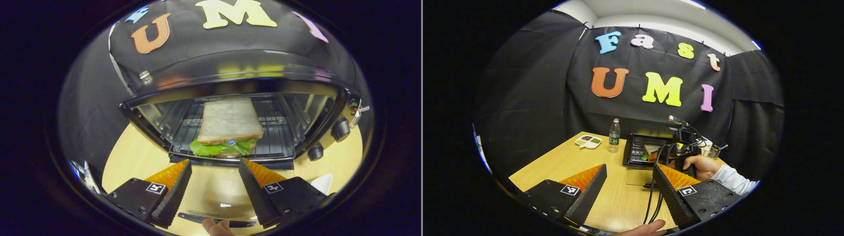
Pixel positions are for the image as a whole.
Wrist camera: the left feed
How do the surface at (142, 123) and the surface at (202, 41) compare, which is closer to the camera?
the surface at (142, 123)
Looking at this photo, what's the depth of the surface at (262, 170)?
96 mm
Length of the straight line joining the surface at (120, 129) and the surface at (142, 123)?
843 mm
